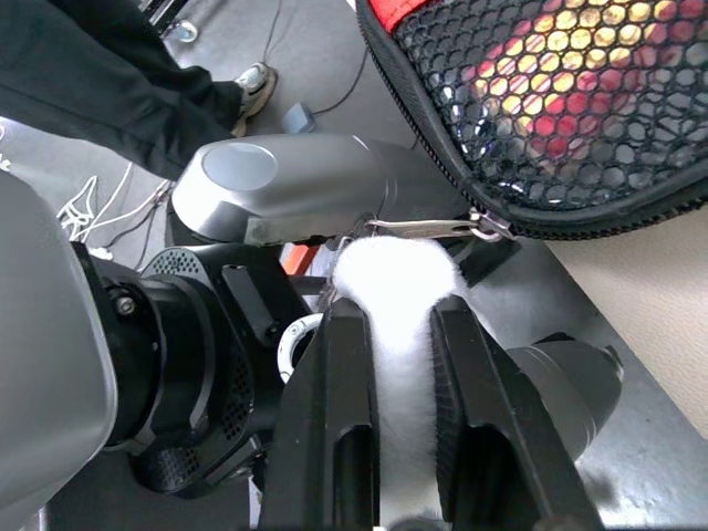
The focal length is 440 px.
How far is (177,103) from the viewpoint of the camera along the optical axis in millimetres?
866

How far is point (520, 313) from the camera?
0.775 m

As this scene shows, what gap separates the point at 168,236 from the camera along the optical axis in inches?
12.92

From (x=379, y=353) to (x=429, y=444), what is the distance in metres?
0.018

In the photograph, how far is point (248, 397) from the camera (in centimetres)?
14.3

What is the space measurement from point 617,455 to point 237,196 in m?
0.682

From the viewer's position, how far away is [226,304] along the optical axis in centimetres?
15.9

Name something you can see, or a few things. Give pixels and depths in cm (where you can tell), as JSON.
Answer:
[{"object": "mesh pocket", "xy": [553, 100]}, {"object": "white pompom", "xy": [393, 278], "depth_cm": 8.8}]

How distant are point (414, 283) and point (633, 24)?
9.7 centimetres

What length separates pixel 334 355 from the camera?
0.231 ft

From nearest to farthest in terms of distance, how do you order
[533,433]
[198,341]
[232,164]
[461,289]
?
[533,433] → [461,289] → [198,341] → [232,164]

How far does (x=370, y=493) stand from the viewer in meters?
0.061

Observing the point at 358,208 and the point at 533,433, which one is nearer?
the point at 533,433

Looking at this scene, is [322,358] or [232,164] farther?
[232,164]

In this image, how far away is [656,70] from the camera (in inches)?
4.43

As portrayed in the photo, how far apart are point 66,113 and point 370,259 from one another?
0.913m

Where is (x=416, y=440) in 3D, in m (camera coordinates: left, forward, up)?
(-0.012, 0.077, -0.031)

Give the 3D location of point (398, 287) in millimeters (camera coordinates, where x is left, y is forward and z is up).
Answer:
(-10, 87, -4)
